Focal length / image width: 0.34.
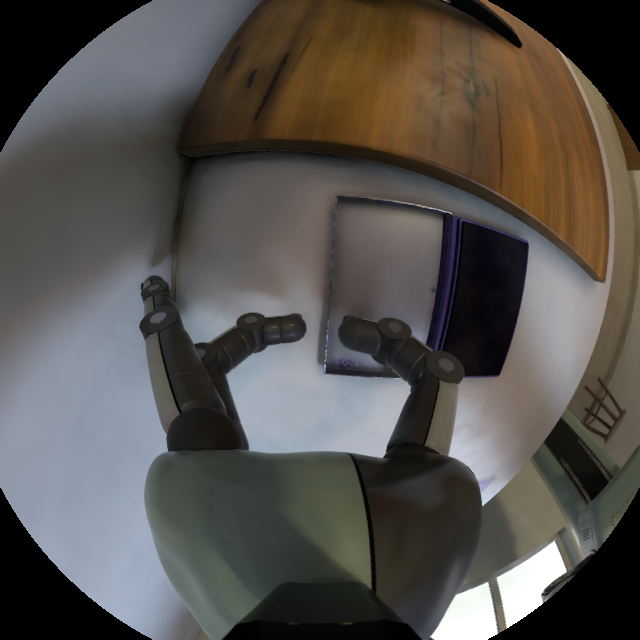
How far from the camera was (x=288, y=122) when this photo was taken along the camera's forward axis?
90mm

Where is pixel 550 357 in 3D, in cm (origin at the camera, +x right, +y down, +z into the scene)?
(24.0, 3.9, 13.2)

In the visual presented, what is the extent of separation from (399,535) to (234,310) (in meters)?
0.154

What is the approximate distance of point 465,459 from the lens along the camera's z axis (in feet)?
0.580

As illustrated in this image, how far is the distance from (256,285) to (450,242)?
13.0 cm

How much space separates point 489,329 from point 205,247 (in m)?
0.214

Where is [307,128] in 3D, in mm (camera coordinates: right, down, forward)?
(-7, -110, 90)

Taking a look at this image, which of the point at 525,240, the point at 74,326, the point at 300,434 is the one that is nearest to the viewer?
the point at 74,326

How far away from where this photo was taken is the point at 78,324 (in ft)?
0.210

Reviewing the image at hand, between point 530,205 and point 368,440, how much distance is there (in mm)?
232

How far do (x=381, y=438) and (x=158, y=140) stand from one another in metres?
0.291

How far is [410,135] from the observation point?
3.37 inches

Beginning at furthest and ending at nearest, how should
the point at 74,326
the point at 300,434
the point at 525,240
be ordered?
the point at 300,434 > the point at 525,240 > the point at 74,326

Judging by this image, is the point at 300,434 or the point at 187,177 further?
the point at 300,434

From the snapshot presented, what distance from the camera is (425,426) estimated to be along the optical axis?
61mm

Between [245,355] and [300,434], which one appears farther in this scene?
[300,434]

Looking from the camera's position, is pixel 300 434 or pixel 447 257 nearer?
pixel 447 257

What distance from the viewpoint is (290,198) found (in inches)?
4.82

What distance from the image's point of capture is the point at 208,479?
26mm

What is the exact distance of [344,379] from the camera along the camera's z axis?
156 millimetres

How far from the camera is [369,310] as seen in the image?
0.138 metres

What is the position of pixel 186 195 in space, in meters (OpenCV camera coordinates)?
(-0.102, -0.095, 0.125)

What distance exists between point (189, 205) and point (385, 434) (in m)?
0.249
